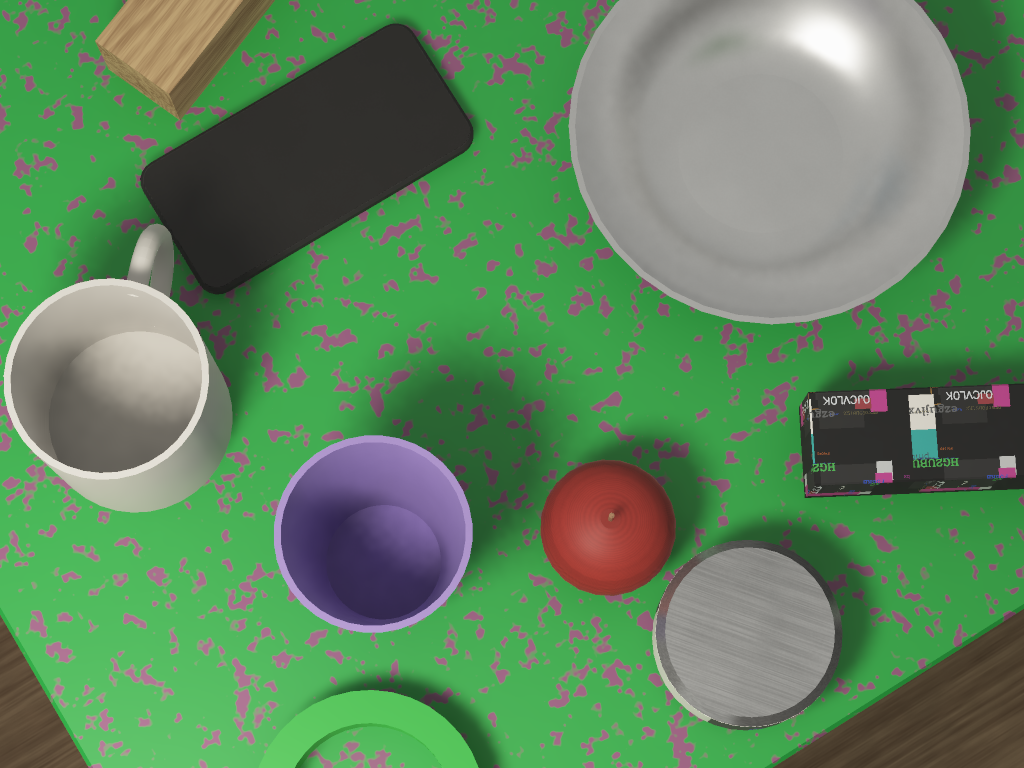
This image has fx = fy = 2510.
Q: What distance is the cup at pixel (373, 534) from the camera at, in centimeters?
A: 117.5 centimetres
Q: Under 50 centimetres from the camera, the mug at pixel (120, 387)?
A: No
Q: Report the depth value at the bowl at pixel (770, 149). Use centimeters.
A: 121.2 centimetres
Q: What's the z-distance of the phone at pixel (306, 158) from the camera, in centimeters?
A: 120.6 centimetres
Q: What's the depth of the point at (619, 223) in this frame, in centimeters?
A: 117.8 centimetres
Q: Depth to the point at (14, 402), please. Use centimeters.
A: 109.5 centimetres
